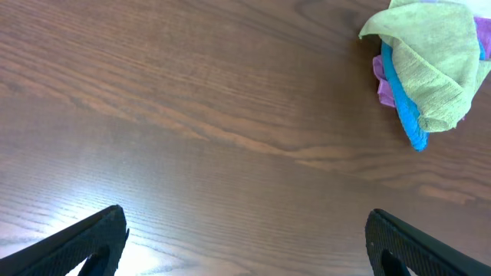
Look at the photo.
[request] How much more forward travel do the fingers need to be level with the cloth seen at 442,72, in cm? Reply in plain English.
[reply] Measured along the approach axis, the fingertips are short of the cloth seen at 442,72 by 30 cm.
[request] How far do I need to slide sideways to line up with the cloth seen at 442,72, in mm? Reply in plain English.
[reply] With respect to the gripper tips, the lateral displacement of the cloth seen at 442,72 is 294 mm right.
